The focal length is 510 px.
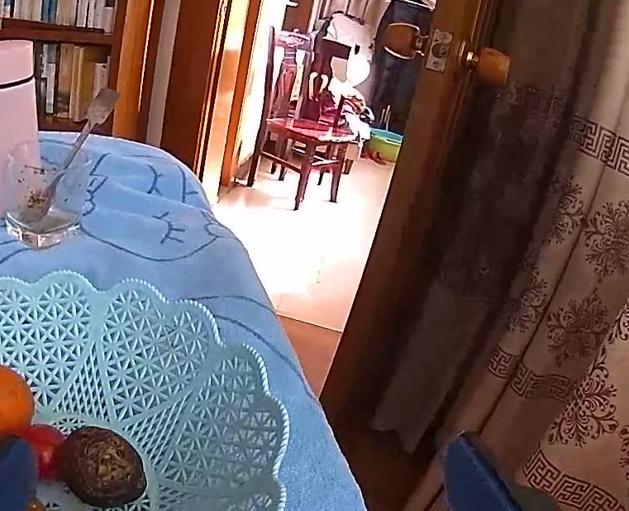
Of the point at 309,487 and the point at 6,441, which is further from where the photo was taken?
the point at 309,487

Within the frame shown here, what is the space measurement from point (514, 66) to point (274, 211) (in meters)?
1.907

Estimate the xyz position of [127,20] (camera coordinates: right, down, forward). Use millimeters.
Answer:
(-437, -591, 1100)

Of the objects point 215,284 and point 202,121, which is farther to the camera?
point 202,121

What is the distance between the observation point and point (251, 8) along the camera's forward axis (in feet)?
6.995

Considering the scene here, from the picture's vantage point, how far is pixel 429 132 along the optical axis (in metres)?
0.677

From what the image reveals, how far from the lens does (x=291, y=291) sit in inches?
78.57

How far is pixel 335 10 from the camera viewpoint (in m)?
4.585

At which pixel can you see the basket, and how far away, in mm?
[209, 417], 234 mm

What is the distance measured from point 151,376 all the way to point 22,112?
0.905ft

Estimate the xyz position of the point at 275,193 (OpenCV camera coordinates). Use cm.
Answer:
(-22.2, -36.4, 294.8)

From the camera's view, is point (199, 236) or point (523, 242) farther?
point (523, 242)

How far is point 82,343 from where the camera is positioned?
0.846 ft

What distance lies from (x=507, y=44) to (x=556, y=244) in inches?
16.54

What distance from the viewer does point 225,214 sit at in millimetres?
2514

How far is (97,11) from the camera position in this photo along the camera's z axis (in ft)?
3.779

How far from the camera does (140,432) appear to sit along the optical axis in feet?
0.784

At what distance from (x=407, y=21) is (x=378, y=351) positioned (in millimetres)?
4046
